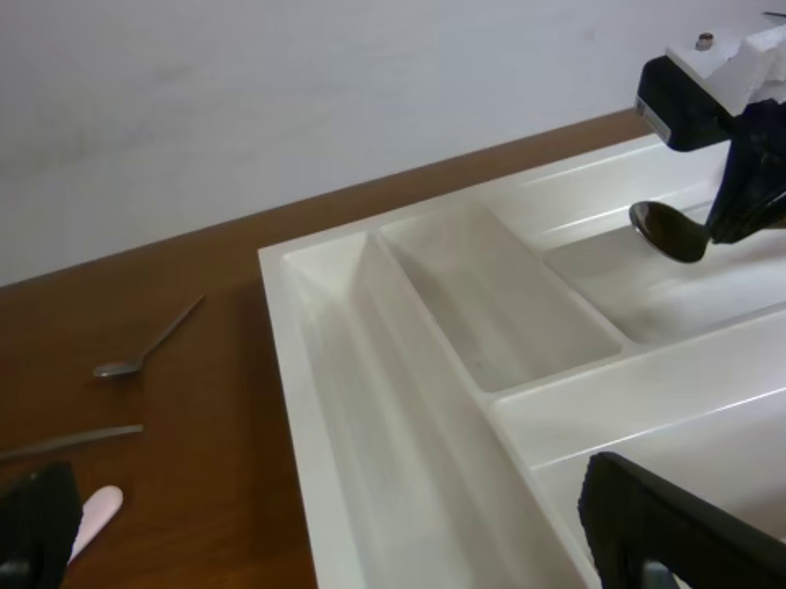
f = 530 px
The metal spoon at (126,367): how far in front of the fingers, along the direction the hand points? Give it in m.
0.28 m

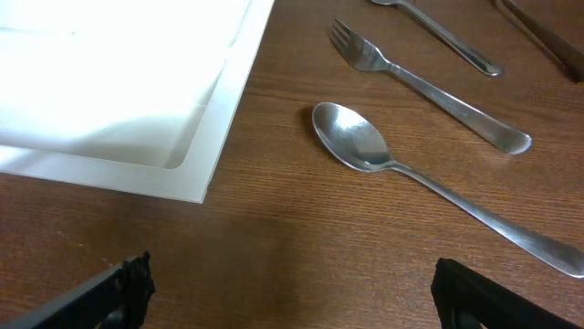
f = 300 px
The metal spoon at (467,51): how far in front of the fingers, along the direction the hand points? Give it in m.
0.22 m

